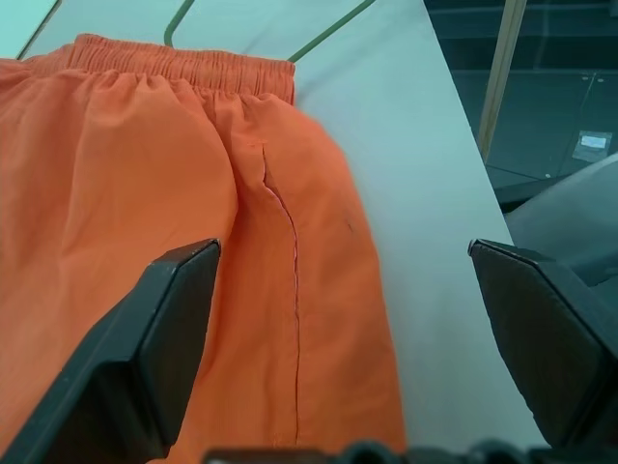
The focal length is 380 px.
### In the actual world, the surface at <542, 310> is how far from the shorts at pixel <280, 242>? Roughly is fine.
Approx. 9 centimetres

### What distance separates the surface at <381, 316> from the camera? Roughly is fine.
Approx. 13 centimetres

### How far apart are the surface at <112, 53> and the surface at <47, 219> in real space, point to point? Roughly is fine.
Approx. 10 centimetres

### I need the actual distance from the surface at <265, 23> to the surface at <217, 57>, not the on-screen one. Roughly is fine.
Approx. 13 centimetres

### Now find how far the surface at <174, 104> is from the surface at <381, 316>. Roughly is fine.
Approx. 13 centimetres

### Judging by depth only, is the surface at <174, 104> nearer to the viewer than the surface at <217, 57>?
Yes

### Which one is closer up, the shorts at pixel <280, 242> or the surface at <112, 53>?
The shorts at pixel <280, 242>

